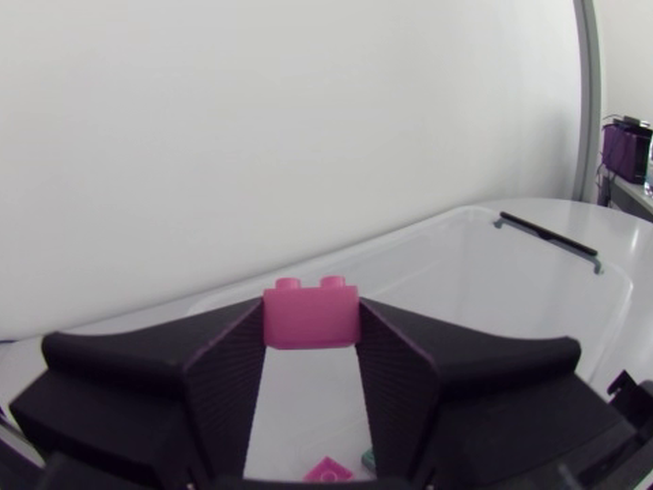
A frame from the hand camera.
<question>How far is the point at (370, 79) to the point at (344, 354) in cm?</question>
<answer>45.8cm.</answer>
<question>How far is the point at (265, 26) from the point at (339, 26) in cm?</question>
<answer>13.2cm.</answer>
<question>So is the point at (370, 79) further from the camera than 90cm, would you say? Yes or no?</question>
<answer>No.</answer>
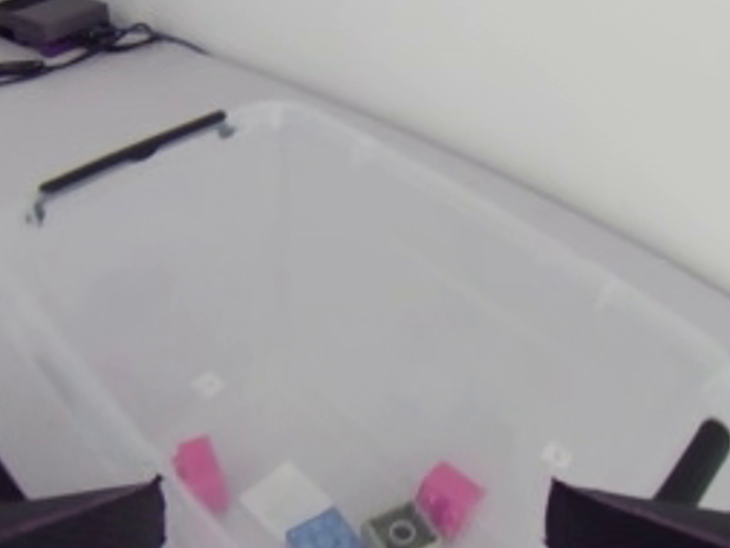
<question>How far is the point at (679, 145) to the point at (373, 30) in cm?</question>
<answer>34.2cm.</answer>
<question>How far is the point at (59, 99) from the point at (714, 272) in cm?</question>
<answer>77.0cm.</answer>
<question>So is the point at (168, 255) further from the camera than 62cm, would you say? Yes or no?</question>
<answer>No.</answer>
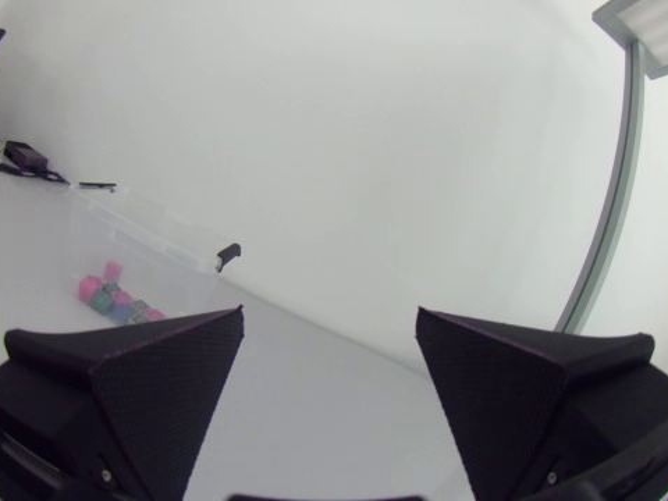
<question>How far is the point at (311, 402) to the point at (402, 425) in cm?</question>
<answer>18.1cm.</answer>
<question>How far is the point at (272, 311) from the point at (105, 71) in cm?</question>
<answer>100.8cm.</answer>
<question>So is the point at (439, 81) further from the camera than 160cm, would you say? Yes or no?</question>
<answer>No.</answer>
